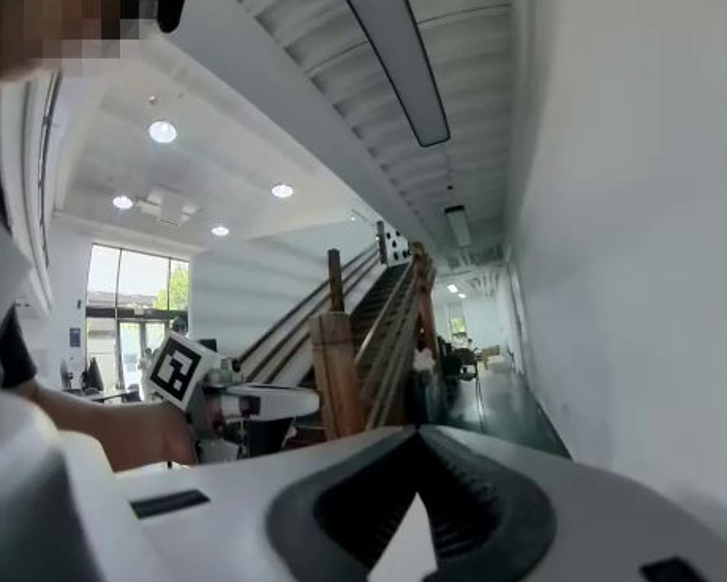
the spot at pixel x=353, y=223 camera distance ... 5.15 metres
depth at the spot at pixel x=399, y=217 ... 2.68 metres
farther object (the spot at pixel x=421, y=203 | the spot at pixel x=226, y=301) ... the spot at pixel x=421, y=203
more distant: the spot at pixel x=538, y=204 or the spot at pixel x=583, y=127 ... the spot at pixel x=538, y=204
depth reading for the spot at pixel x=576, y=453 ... 0.94 metres
